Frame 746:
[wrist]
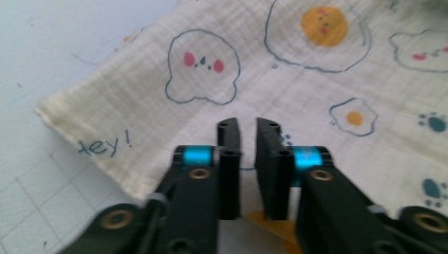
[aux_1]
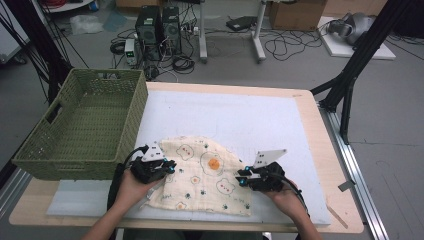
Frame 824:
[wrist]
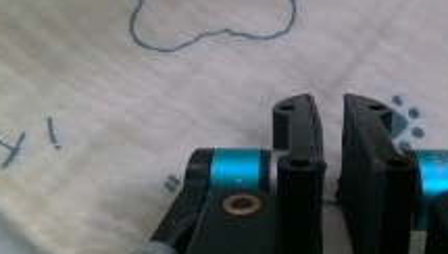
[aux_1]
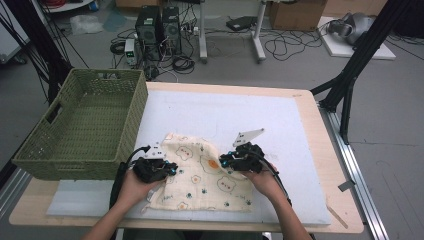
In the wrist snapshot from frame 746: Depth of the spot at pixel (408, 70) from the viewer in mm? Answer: Approximately 165 millimeters.
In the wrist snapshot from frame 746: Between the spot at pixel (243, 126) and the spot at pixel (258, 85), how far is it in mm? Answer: approx 40 millimeters
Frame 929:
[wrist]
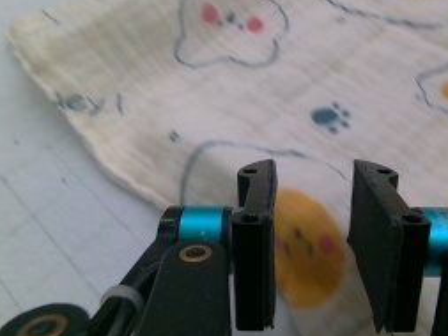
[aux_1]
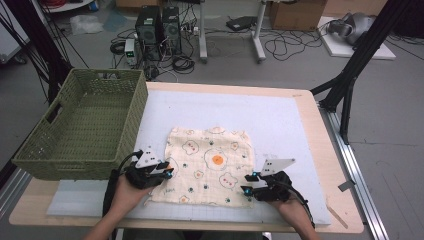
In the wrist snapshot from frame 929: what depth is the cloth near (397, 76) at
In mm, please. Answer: The cloth near (397, 76) sits about 163 millimeters away.
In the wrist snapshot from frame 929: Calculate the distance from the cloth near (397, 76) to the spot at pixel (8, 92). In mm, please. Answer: Around 175 millimeters, point to point.
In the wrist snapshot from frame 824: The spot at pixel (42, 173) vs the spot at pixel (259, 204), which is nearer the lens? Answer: The spot at pixel (259, 204) is closest.
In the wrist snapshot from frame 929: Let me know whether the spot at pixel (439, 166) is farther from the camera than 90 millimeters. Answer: Yes
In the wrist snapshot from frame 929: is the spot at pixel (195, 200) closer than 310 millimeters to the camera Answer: Yes
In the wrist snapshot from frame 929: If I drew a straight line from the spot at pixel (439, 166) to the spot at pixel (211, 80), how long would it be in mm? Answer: Roughly 102 millimeters in a straight line.
